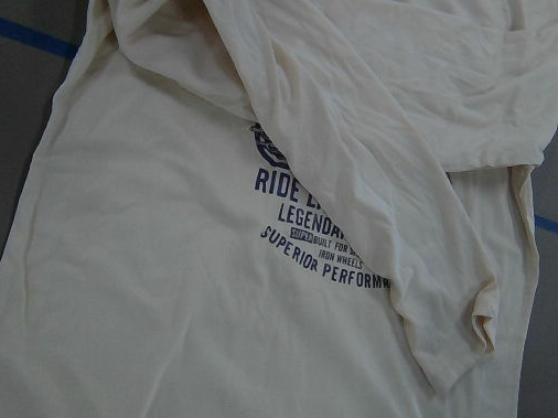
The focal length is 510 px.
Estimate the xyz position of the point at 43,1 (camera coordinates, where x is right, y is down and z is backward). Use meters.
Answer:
(-0.138, -0.121, -0.303)

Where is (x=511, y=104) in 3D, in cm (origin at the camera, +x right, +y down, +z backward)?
(19.7, -8.9, -43.9)

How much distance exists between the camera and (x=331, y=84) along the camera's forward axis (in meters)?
0.377

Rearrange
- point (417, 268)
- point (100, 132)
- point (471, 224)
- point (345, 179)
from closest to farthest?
point (100, 132)
point (345, 179)
point (417, 268)
point (471, 224)

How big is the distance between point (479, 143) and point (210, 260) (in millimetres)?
241

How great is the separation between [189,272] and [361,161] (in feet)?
0.469

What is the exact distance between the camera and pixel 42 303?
0.285 metres

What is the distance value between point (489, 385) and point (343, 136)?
237 mm

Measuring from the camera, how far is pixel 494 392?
414 millimetres

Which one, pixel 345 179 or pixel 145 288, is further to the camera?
pixel 345 179

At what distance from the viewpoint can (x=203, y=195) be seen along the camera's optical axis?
0.329m

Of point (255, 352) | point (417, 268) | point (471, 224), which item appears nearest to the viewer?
point (255, 352)

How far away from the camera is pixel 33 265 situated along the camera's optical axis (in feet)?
0.935

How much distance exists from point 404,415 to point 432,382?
0.033m

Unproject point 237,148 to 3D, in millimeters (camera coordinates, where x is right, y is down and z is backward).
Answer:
(-28, -40, -344)

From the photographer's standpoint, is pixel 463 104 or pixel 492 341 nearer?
pixel 492 341

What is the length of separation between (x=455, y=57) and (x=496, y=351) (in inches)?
9.64

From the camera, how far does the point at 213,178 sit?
334mm

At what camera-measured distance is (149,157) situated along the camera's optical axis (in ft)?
1.042

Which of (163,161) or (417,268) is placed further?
(417,268)

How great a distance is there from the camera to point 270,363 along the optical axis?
1.098 feet

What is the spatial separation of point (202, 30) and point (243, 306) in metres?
0.182

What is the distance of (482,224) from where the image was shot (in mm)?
426
